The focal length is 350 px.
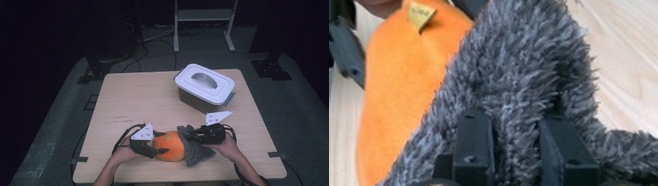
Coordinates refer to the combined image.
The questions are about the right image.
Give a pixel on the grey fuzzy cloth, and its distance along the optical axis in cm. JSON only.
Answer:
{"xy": [522, 80], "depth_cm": 9.7}

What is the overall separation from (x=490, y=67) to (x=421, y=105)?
35 mm

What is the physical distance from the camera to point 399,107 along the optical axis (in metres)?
0.132

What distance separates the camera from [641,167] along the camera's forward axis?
95 millimetres

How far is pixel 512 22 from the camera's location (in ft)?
0.333

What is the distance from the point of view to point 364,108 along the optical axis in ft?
0.488

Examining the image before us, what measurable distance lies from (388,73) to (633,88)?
18.3 centimetres

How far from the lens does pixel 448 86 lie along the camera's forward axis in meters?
0.102

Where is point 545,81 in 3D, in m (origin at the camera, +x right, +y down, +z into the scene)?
(0.015, -0.003, 0.099)

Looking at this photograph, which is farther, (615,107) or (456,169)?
(615,107)

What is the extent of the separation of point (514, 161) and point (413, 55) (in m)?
0.067

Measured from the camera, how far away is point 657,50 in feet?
0.926

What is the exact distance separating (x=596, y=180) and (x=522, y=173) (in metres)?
0.021

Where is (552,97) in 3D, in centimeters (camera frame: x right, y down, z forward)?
(1.7, 0.2, 10.0)

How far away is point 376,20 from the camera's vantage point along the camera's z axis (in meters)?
0.425

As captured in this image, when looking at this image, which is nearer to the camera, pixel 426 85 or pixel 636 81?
pixel 426 85

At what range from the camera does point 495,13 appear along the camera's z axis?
0.341 feet

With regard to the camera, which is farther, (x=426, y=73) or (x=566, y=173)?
(x=426, y=73)
